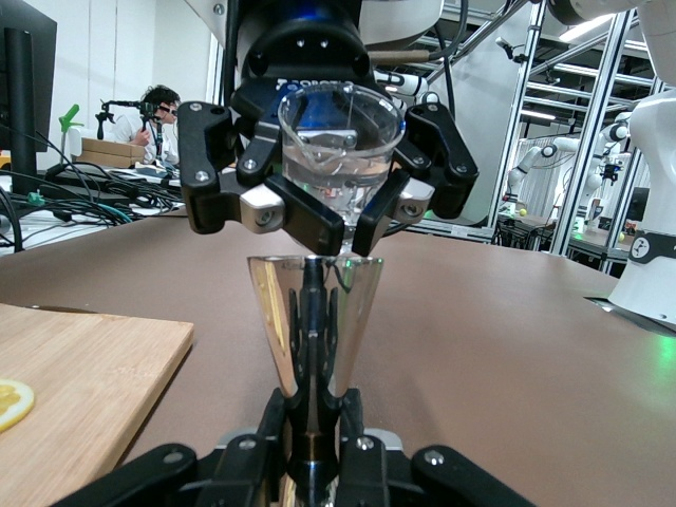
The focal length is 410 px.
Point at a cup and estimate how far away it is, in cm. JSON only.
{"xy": [341, 129], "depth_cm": 17.0}
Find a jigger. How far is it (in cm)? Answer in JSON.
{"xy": [315, 300], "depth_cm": 11.0}
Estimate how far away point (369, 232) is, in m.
0.17
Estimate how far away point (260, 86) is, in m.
0.21
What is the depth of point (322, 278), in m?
0.11
